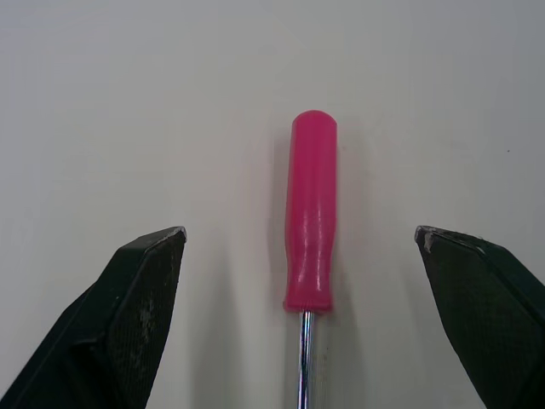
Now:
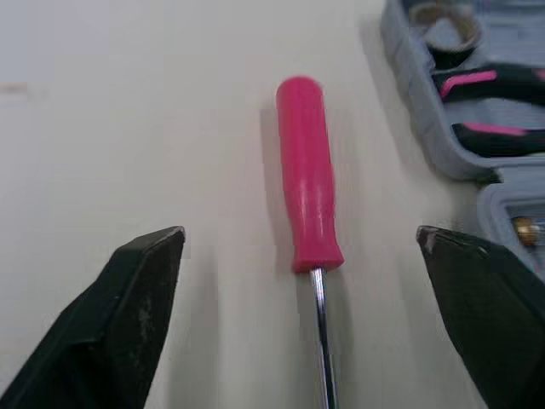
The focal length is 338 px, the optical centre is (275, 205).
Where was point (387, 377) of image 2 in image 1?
out of view
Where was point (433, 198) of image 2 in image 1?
out of view
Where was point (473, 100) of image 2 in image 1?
out of view
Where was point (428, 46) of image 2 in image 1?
out of view
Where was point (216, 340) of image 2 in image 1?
out of view
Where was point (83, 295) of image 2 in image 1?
on the gripper
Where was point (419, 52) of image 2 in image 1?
out of view
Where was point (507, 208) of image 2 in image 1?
out of view
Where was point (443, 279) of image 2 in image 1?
on the gripper
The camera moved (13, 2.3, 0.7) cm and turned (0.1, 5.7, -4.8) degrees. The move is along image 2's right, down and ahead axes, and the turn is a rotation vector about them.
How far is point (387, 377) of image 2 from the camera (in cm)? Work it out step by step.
Same point in image 1: out of view, so can't triangulate
Depth ≈ 12.4 cm
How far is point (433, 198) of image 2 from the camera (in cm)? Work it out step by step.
Same point in image 1: out of view, so can't triangulate
Depth ≈ 15.7 cm
